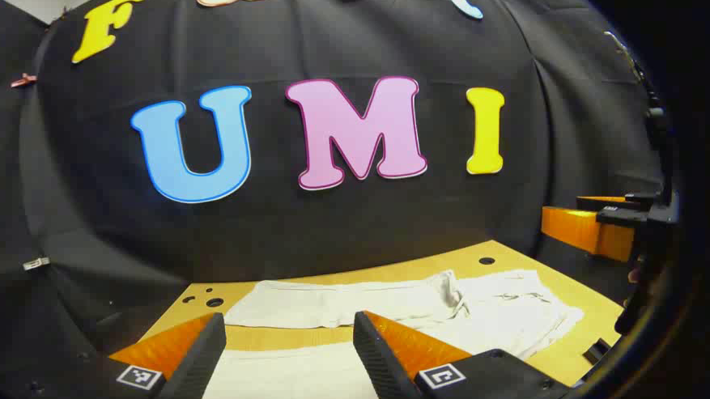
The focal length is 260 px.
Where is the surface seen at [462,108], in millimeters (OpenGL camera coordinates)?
(332, 292, -678)

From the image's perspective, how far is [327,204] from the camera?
67.0 cm

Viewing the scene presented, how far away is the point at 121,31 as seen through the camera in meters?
0.371

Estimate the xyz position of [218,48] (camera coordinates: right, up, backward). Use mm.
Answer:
(-316, 449, -489)

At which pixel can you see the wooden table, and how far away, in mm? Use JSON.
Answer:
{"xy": [388, 273], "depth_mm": 743}

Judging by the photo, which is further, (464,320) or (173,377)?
(464,320)

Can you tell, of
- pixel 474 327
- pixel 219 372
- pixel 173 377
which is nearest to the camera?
pixel 173 377

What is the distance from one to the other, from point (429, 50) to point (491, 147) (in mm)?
374

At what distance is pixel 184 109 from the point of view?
50.3 centimetres

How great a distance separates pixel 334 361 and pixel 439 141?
2.127ft

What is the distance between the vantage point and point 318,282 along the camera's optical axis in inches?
28.97

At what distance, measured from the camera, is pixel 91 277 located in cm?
48.3

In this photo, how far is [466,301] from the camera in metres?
0.485

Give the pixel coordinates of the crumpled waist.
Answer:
(516, 310)

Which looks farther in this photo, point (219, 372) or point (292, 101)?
point (292, 101)

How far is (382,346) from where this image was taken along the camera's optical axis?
106 mm

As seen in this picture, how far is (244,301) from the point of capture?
637mm

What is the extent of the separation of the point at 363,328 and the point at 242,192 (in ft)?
1.863

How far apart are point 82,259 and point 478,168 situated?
132.7cm
